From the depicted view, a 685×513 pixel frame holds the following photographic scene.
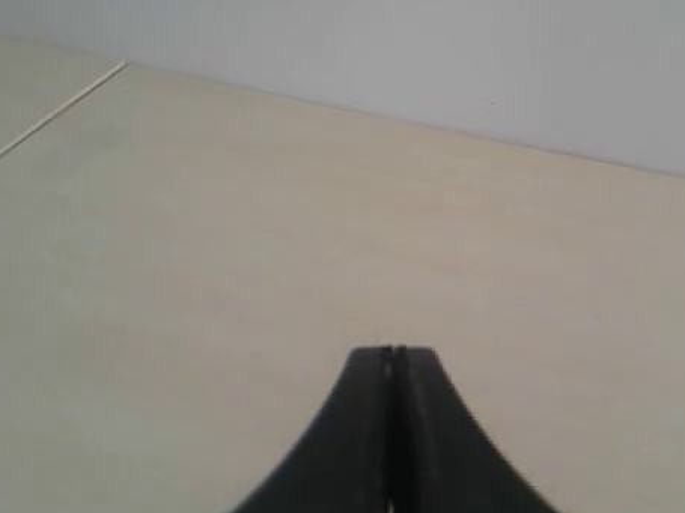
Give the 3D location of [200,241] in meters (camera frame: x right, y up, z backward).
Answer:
(-0.095, 0.011, -0.509)

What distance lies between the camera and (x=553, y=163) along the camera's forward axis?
2.053 feet

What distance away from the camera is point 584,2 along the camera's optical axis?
1.782 ft

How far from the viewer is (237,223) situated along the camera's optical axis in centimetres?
52.7

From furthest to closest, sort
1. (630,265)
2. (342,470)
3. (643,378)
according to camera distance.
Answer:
(630,265) > (643,378) > (342,470)

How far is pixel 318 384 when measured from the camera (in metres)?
0.411

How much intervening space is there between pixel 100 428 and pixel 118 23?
0.444 meters

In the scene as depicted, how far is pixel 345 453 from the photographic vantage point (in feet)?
0.280

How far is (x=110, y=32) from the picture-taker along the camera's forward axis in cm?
70.8

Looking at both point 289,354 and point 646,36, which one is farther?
point 646,36

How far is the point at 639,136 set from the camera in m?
0.599

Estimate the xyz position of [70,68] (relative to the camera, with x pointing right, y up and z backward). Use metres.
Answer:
(-0.256, 0.178, -0.711)

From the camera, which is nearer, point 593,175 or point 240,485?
point 240,485

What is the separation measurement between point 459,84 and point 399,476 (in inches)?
22.26

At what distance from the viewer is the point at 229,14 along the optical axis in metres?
0.652

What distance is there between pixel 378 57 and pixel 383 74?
0.053 feet

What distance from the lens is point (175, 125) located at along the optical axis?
0.637 meters

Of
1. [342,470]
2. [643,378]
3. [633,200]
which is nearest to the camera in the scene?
[342,470]

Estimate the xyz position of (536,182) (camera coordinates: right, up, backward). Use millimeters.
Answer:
(160, 60, -598)

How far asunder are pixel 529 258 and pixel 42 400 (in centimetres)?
31.4

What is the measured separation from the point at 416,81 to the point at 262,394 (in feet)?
1.121

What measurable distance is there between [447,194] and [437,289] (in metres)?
0.120

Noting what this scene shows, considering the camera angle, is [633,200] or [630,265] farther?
[633,200]
